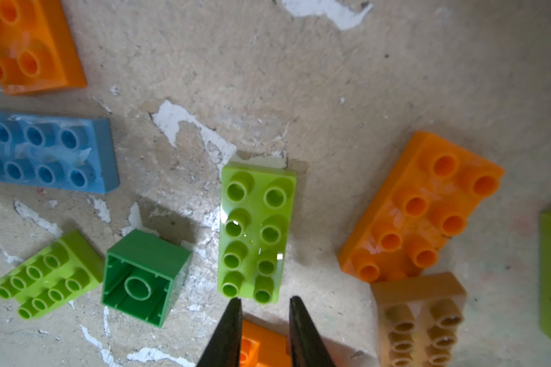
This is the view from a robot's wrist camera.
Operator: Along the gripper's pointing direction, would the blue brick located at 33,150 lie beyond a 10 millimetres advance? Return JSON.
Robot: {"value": true}
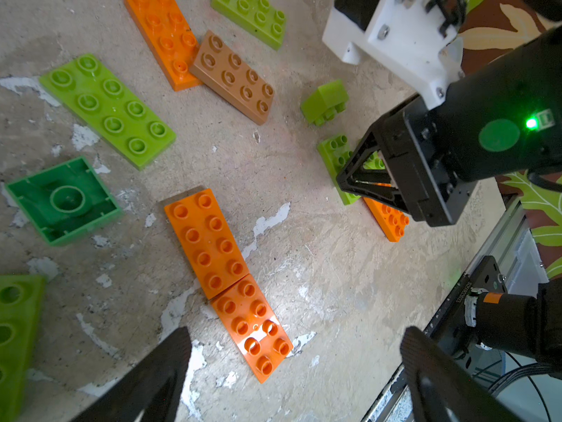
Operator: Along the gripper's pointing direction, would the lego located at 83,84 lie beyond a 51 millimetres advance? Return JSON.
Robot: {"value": true}
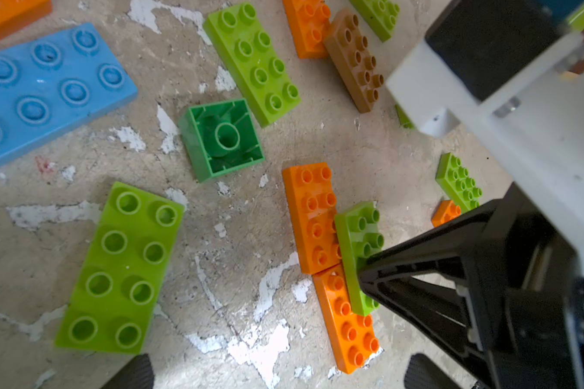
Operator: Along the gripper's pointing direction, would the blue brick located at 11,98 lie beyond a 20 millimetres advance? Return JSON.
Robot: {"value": true}
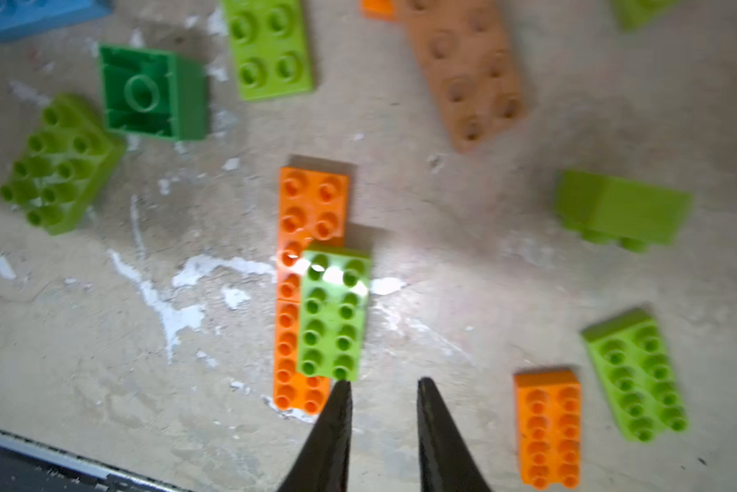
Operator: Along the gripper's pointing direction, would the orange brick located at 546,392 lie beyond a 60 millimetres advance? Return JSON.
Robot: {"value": false}
